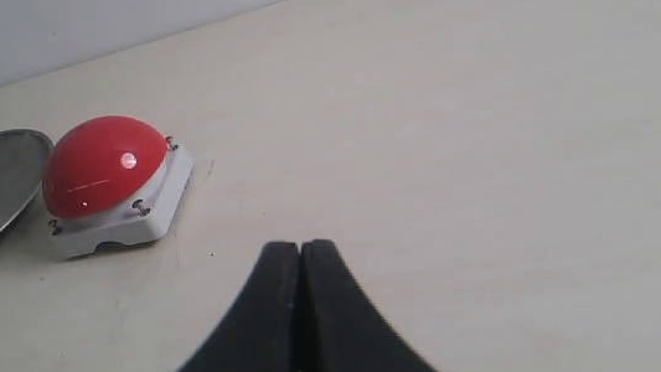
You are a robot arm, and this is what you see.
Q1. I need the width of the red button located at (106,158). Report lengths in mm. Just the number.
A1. 88

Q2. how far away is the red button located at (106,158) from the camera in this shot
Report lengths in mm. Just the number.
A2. 421

